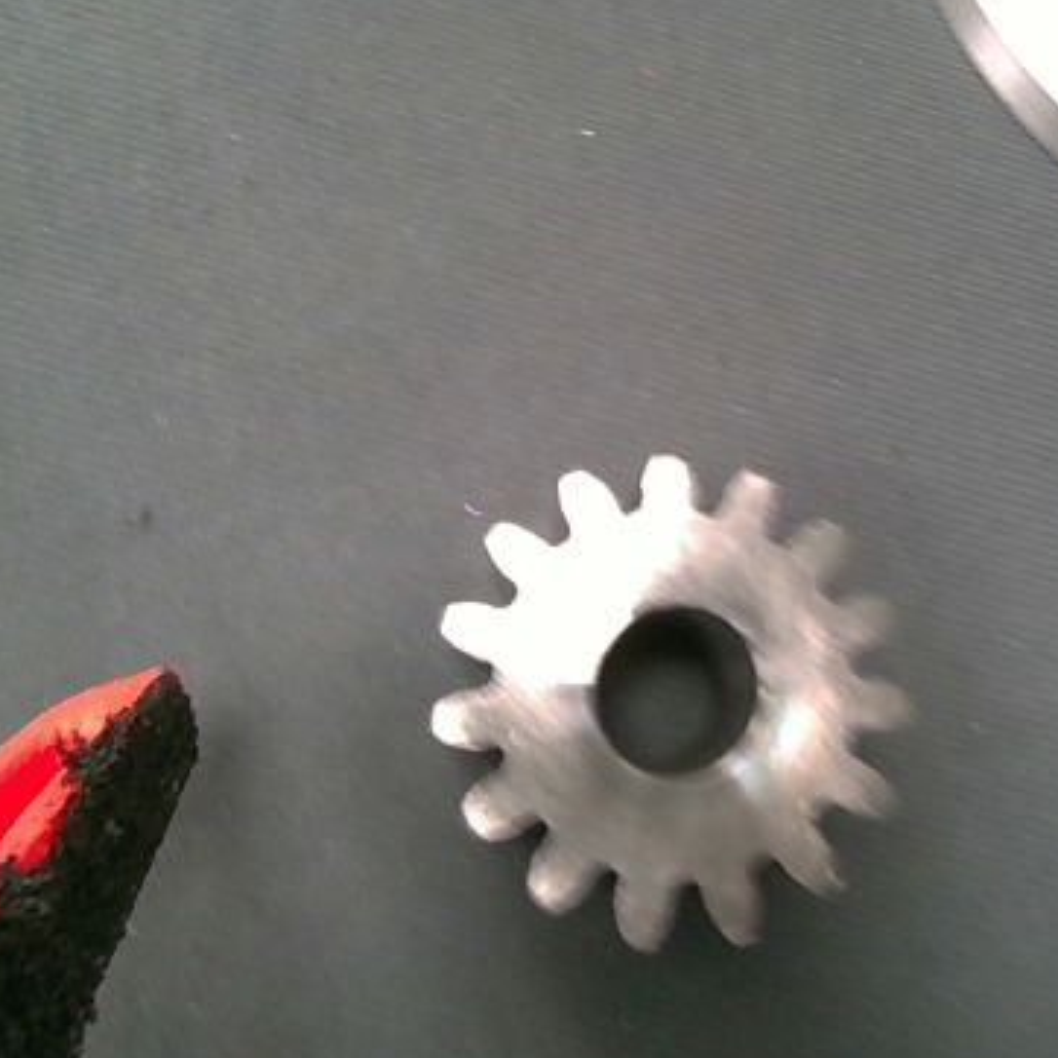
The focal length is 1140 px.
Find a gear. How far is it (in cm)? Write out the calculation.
Pixel: (702, 828)
Endpoints: (472, 824), (835, 599)
Span in pixels = √((835 - 472)² + (824 - 599)²) = 427 px
Physical span ≈ 3.6 cm
Depth = focal length · physical span / span in pixels = 1140 · 3.6 / 427 = 9.6 cm
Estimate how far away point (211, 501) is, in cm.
11.9
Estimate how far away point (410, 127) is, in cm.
13.1
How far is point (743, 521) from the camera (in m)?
0.101
